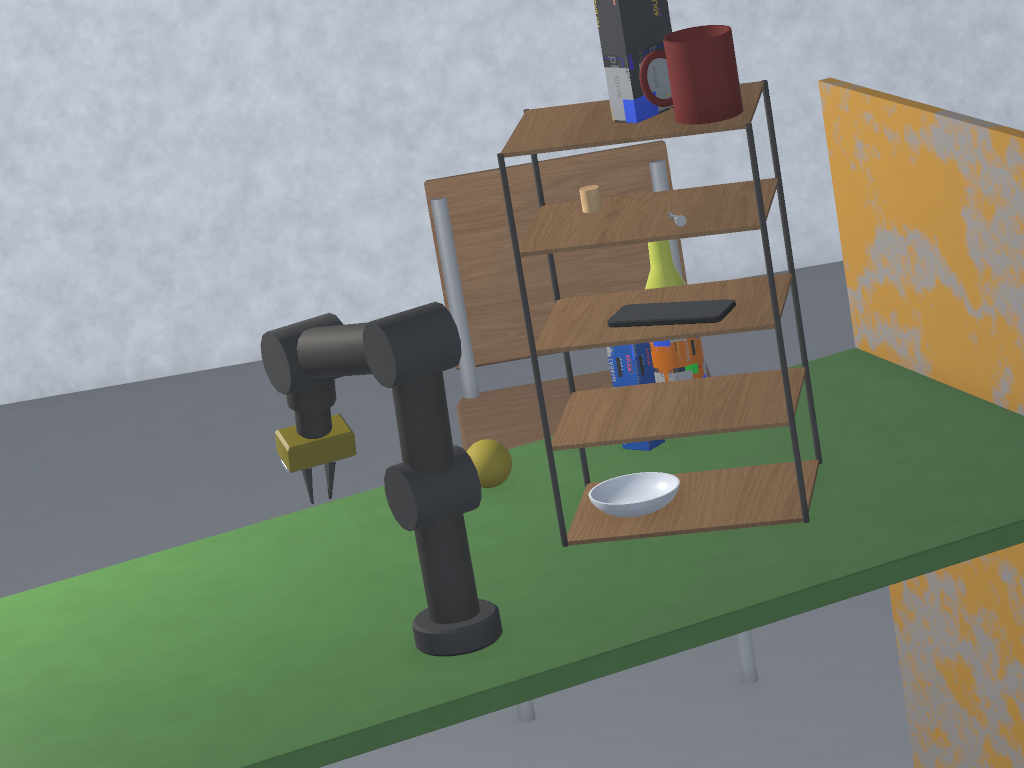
lens-to-ball seen at 491,462 distance (m) = 5.11
distance camera to the point at 980,287 (m) = 5.11
the point at 896,158 camera distance (m) = 5.23
camera depth of the cylinder seen at 590,199 (m) = 4.89
depth difference (the point at 505,420 farther than the point at 809,396) (m) = 1.40
the bowl seen at 635,493 depth value (m) = 4.98
point-to-point distance the point at 861,603–the ball seen at 491,462 (m) = 1.63
farther from lens, the mug seen at 698,75 or the point at 861,603 = point at 861,603
